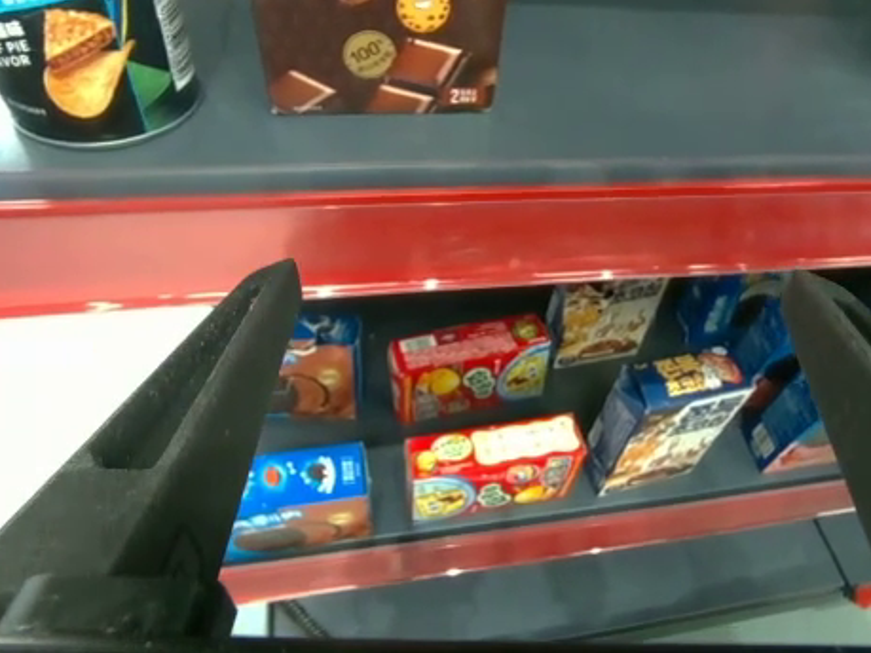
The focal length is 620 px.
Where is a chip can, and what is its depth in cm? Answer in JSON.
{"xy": [76, 37], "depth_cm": 19.1}
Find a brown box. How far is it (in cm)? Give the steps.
Pixel: (380, 40)
Endpoints: (260, 43), (500, 43)
Size in the image = 500 − 260 = 240 px
Physical size ≈ 8.6 cm
Distance = focal length × physical size ÷ size in the image = 620 × 8.6 ÷ 240 = 22.2 cm
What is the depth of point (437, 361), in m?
0.56
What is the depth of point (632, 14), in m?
0.33
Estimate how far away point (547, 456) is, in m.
0.52
